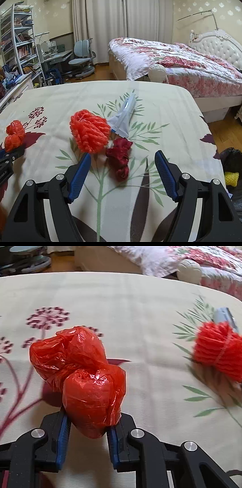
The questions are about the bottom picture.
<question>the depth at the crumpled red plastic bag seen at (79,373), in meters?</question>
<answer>0.094</answer>
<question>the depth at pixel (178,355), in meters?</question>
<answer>0.192</answer>
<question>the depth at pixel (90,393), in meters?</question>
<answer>0.087</answer>
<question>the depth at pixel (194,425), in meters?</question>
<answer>0.141</answer>
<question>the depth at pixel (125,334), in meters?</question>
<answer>0.202</answer>
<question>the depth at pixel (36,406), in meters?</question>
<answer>0.132</answer>
